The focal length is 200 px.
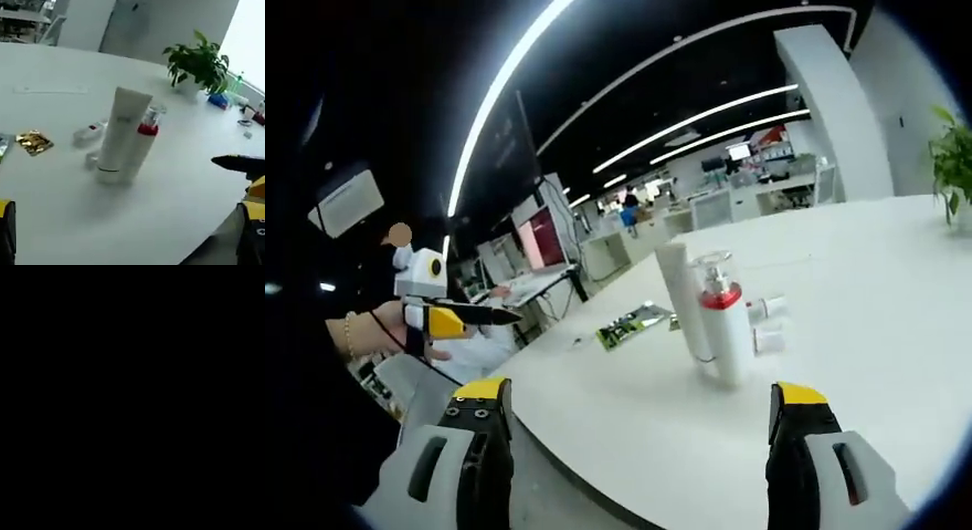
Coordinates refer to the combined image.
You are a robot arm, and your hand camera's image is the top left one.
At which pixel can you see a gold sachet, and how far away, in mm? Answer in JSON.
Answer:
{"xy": [34, 141], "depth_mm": 395}

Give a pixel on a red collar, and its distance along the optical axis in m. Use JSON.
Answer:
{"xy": [148, 128], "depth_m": 0.343}

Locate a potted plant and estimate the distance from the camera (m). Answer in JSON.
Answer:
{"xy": [198, 63], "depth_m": 0.952}

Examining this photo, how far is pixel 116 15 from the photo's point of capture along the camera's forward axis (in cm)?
353.1

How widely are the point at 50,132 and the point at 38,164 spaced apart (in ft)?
0.366

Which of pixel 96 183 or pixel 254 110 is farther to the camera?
pixel 254 110

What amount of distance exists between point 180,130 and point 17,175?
0.547 meters

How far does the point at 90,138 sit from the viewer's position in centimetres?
47.7

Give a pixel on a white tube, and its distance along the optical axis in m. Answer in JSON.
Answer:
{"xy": [124, 135], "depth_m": 0.327}

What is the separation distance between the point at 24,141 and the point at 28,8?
3.506 metres

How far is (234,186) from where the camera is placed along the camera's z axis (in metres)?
0.514

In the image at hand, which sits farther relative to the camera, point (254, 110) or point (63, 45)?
point (63, 45)

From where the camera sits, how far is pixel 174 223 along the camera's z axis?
1.154 feet

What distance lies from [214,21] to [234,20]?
276 mm

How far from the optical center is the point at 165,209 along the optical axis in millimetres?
375

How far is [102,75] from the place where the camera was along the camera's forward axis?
2.940 feet

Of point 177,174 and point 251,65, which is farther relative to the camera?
point 251,65

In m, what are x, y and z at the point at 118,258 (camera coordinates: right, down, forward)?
(-0.019, 0.190, 0.259)

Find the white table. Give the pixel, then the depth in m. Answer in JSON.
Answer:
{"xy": [57, 237], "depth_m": 0.253}

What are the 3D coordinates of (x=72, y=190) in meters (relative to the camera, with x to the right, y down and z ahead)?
(-0.104, 0.104, 0.338)

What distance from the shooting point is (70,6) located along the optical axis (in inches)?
93.11

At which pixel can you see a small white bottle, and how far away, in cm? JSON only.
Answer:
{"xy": [90, 134], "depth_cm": 44.9}

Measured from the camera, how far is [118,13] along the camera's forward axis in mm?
3495
